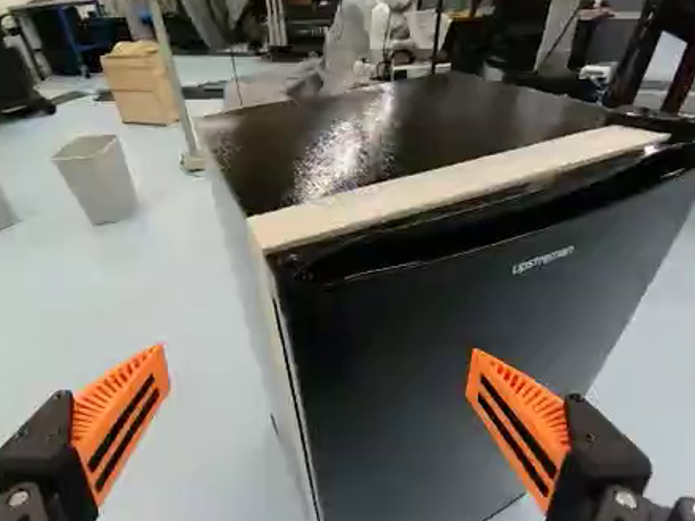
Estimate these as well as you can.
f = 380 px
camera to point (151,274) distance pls 1.61 m.
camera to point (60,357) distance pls 1.23 m.
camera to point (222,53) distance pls 6.95 m.
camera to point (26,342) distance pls 1.29 m.
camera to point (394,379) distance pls 0.36 m.
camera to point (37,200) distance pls 2.28 m.
